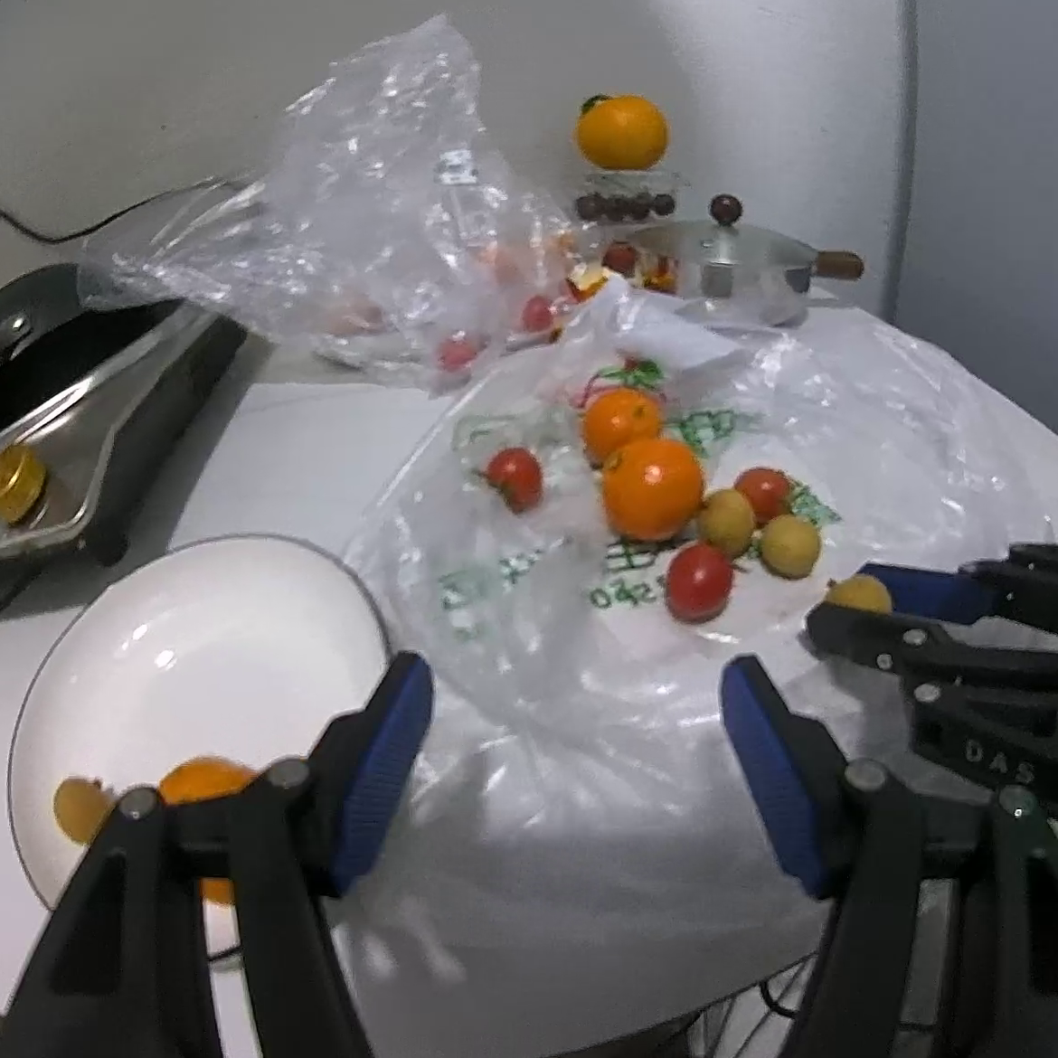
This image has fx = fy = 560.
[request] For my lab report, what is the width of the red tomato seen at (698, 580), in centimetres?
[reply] roughly 2.4 centimeters
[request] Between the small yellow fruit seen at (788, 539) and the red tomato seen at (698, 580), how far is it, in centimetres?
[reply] roughly 4.7 centimeters
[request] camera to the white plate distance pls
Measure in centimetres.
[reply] roughly 19.3 centimeters
